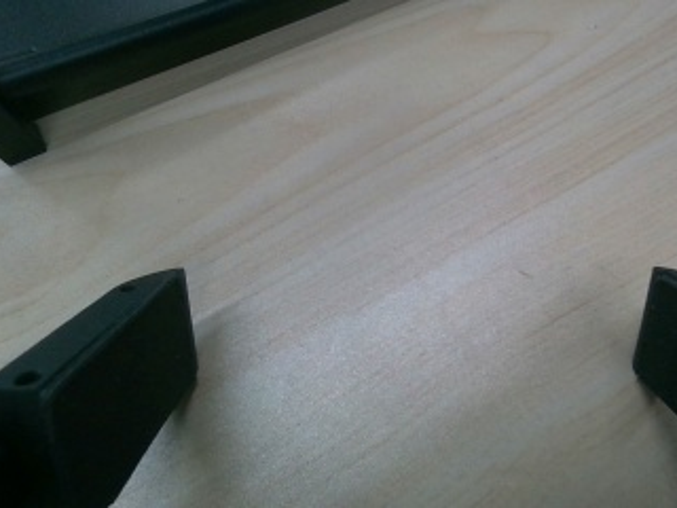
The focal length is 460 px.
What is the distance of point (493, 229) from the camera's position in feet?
0.424

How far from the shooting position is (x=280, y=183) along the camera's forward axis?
0.140 m

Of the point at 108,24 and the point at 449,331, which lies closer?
the point at 449,331

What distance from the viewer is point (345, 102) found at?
15.3 centimetres

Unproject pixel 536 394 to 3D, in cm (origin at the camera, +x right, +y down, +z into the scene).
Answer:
(4.9, 3.5, 11.0)

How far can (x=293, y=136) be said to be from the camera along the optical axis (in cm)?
14.8

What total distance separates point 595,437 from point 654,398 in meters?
0.018

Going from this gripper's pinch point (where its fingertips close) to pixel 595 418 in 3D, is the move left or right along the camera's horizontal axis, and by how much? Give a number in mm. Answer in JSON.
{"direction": "right", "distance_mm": 45}

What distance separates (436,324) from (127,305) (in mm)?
73

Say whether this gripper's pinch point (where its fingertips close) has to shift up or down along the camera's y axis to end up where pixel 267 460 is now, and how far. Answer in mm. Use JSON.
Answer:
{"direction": "down", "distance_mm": 41}

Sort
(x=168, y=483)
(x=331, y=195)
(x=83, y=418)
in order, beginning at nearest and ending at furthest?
1. (x=83, y=418)
2. (x=168, y=483)
3. (x=331, y=195)

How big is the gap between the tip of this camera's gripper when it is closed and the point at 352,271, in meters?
0.019

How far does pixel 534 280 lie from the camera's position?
0.122 meters

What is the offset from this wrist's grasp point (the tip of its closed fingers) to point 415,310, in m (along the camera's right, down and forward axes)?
(0.003, 0.007, 0.008)

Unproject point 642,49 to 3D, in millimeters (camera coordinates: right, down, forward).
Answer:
(110, -74, 159)

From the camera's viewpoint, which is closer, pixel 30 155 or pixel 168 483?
pixel 168 483

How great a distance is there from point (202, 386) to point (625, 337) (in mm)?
109

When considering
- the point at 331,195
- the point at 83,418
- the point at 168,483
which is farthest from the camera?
the point at 331,195

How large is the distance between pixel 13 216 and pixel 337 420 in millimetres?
113

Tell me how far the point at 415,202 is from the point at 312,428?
0.223 ft

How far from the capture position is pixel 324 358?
0.117 meters

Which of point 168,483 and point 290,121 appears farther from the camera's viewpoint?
point 290,121

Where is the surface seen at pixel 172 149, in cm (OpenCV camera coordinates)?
(-5.3, -3.3, 15.0)

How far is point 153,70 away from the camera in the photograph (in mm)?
163

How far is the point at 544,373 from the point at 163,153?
12.9cm

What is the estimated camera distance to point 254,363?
4.65 inches

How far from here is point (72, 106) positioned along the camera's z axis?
15.9 cm
